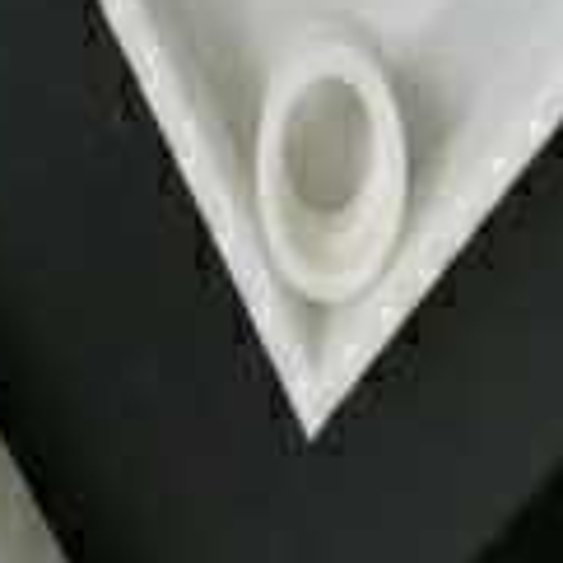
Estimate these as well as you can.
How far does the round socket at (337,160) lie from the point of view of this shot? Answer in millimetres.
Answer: Roughly 185 millimetres.
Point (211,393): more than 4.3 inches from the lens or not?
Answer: Yes
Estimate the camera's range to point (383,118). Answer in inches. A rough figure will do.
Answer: Maybe 6 inches.
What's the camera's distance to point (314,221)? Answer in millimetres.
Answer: Roughly 180 millimetres.
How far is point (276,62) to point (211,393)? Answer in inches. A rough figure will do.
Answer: About 2 inches.
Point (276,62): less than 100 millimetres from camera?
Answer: No
